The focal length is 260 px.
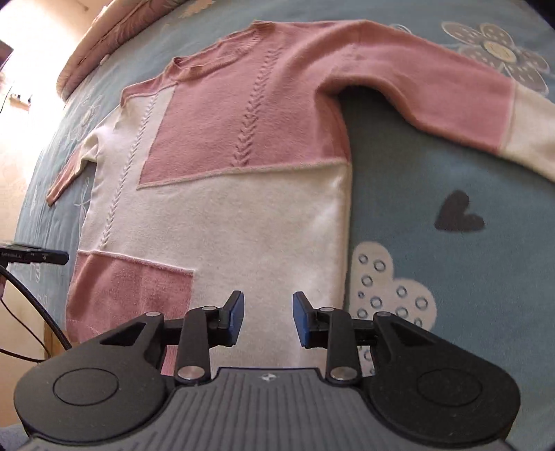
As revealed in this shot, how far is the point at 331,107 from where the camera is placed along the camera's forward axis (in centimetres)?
21.8

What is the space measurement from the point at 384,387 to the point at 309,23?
0.406 m

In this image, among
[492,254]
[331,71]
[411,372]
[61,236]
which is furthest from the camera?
[61,236]

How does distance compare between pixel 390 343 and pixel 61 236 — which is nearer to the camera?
pixel 390 343

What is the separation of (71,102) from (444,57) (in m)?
1.369

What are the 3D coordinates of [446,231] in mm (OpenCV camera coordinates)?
(136, -5, 166)

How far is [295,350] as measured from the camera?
19.3cm

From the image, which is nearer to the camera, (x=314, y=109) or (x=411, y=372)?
(x=411, y=372)

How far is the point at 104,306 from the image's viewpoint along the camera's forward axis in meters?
0.312

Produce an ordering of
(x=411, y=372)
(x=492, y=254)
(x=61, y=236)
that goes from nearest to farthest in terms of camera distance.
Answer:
(x=411, y=372) → (x=492, y=254) → (x=61, y=236)

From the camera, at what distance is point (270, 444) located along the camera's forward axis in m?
0.036

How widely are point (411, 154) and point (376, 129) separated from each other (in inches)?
1.61

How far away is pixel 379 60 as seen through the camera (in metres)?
0.209

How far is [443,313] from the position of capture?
0.155 meters

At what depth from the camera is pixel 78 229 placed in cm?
40.6

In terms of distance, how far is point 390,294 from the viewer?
0.177 m

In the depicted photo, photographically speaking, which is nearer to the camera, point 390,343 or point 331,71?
point 390,343

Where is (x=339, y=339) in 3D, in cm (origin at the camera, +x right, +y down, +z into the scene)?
(2.2, 3.2, 7.5)

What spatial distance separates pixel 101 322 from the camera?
1.017 ft

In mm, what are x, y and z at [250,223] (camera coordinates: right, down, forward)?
(-18, -14, 236)

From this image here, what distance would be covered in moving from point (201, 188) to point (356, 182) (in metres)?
0.162

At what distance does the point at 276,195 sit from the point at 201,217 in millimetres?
85

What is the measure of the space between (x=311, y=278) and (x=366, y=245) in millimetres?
50
